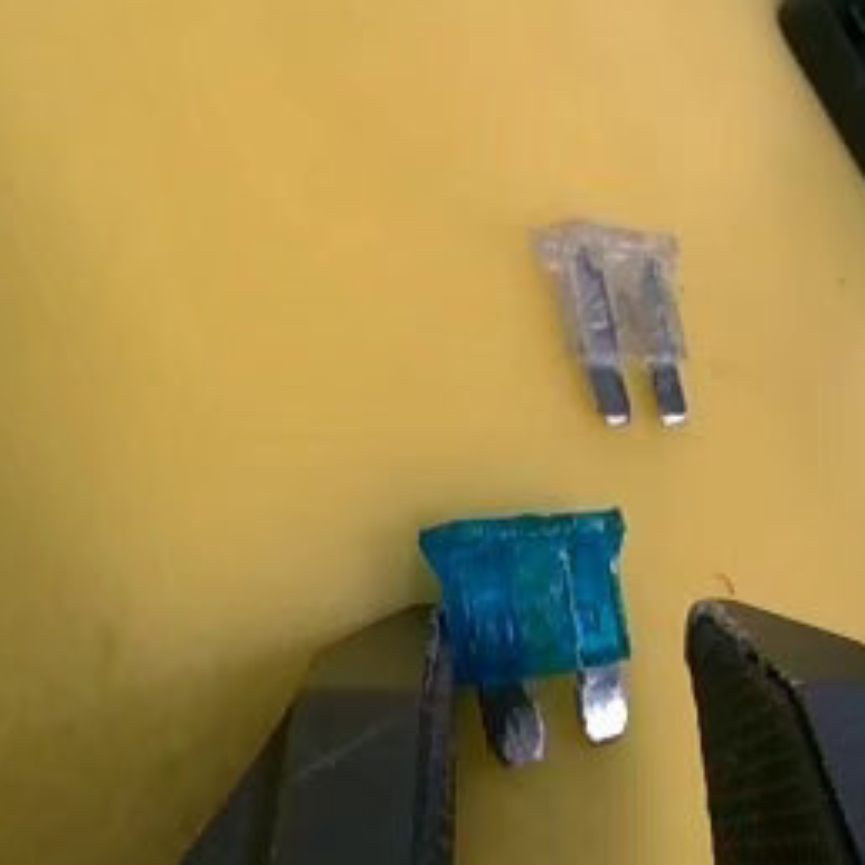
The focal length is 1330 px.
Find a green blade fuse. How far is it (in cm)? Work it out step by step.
Location: (534, 578)
Edges: (520, 518), (533, 759)
Apparent size = √((533 - 520)² + (759 - 518)²) = 241 px
Actual size ≈ 1.9 cm
Distance from the camera = focal length × actual size / apparent size = 1330 × 1.9 / 241 = 10.5 cm
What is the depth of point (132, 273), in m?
0.092
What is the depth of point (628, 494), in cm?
12.7
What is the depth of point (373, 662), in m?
0.087
